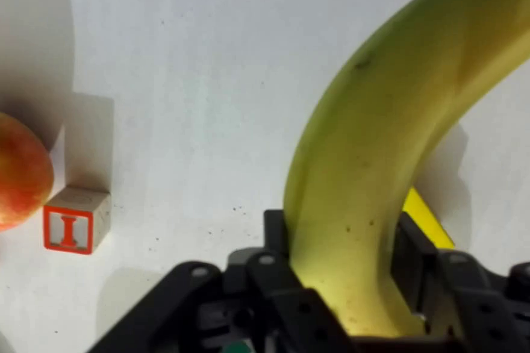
With the camera unmoved, the horizontal direction the banana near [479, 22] must move in to be centred is left.
To reach the small block near [77, 211], the banana would have to move horizontally in the image, toward the left.
For the banana versus the small block near [77, 211] in the camera frame, the vertical direction is up.
toward the banana, the camera-relative depth direction for the small block near [77, 211]: closer
